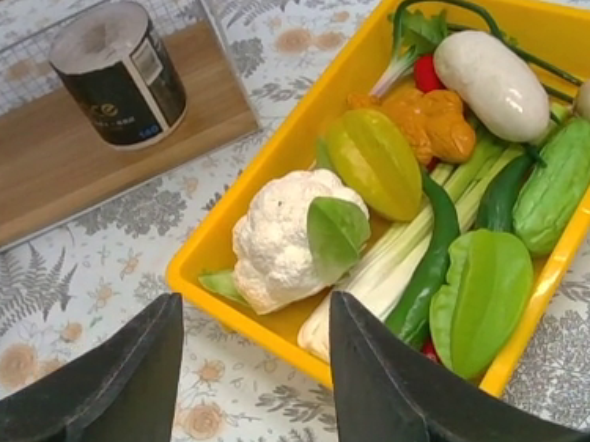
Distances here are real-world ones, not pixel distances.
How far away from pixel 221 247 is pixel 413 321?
16.7 centimetres

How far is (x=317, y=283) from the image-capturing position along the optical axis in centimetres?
42.9

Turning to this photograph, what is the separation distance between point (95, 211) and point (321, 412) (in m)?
0.304

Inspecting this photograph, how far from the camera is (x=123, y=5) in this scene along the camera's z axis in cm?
57.1

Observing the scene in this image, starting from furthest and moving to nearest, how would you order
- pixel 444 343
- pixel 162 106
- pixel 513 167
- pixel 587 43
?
pixel 162 106
pixel 587 43
pixel 513 167
pixel 444 343

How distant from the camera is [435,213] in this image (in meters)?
0.454

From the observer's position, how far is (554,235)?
0.439 metres

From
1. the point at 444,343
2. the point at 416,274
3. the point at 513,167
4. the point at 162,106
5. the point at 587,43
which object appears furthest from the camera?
the point at 162,106

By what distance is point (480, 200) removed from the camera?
0.466 metres

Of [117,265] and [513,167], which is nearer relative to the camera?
[513,167]

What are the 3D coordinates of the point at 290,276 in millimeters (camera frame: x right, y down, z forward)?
(-4, 38, 422)

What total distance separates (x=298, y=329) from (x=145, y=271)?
161 mm

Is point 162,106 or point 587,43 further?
point 162,106

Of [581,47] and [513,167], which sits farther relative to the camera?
[581,47]

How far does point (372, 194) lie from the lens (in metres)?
0.467

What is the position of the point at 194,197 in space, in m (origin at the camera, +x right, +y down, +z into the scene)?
(-0.095, -0.022, 0.580)

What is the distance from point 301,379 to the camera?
460 millimetres

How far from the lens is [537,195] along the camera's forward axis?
0.448 meters

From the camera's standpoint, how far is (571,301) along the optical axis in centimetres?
44.8

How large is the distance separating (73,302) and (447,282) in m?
0.331

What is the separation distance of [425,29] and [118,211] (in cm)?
33.1

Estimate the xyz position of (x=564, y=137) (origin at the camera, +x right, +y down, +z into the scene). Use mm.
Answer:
(201, -62, 473)

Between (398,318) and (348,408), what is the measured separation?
0.965 ft
